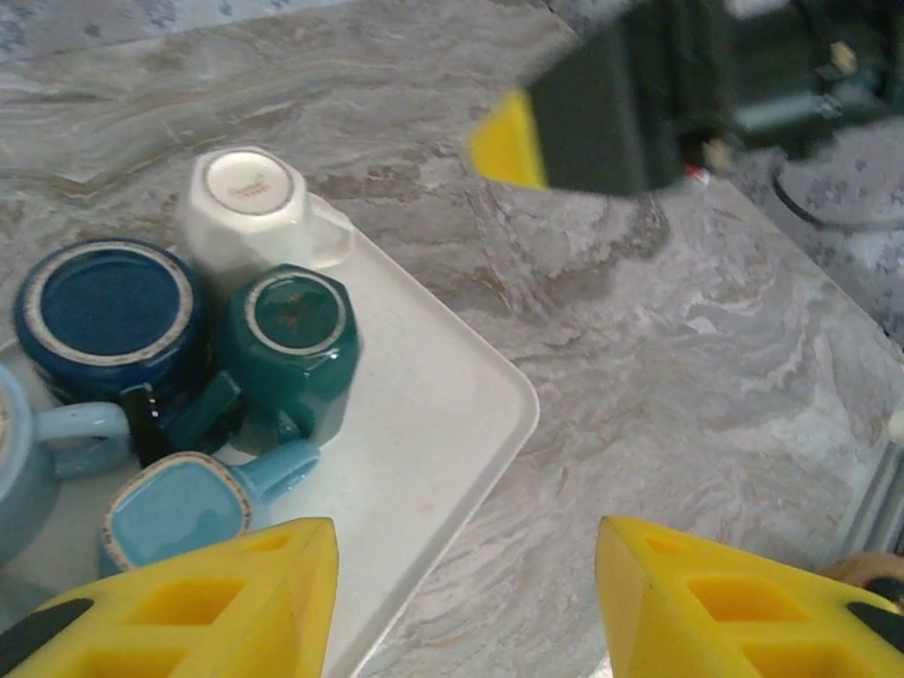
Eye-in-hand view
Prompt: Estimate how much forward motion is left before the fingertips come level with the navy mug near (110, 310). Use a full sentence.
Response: Along the tool axis, the navy mug near (110, 310) sits beyond the tool tip by 0.177 metres.

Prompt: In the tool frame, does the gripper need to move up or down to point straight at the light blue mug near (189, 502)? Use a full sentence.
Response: In the gripper's own frame, the vertical direction toward the light blue mug near (189, 502) is down.

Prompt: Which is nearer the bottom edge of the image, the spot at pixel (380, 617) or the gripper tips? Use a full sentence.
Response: The spot at pixel (380, 617) is closer to the bottom edge than the gripper tips.

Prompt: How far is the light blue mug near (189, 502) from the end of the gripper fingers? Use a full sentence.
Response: Measured at the fingertips, my distance to the light blue mug near (189, 502) is 0.174 metres.

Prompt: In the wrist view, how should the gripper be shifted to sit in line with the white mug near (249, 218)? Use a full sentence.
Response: You point straight at the white mug near (249, 218) after moving 0.113 metres to the left and 0.005 metres up.

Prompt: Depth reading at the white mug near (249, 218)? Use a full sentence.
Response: In camera coordinates, the white mug near (249, 218) has a depth of 0.287 metres.

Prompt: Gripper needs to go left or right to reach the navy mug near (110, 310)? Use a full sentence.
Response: Measured against the claw, the navy mug near (110, 310) lies left.

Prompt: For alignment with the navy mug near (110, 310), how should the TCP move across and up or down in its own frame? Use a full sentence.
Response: In the tool frame, pointing the fingers straight at the navy mug near (110, 310) calls for a shift of 0.173 metres to the left and 0.031 metres down.

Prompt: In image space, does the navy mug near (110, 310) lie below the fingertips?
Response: No.

